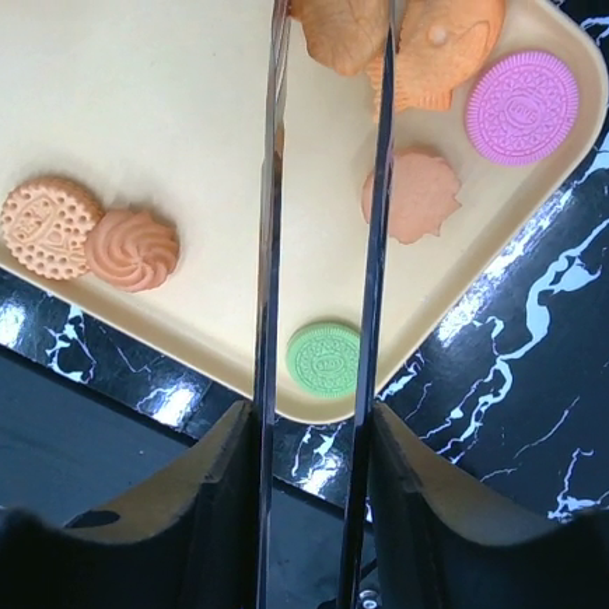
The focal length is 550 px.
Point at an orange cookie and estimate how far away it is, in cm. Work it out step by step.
Pixel: (48, 217)
Edge pixels: (1, 214), (85, 236)
Size in the image = √((85 − 1)² + (236 − 214)²) = 87 px
Physical size ≈ 3.9 cm
Distance = focal length × physical size / size in the image = 550 × 3.9 / 87 = 24.7 cm
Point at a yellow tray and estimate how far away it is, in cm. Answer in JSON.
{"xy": [135, 97], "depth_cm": 23.2}
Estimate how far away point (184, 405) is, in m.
0.32
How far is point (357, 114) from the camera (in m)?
0.23
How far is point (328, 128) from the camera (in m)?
0.23
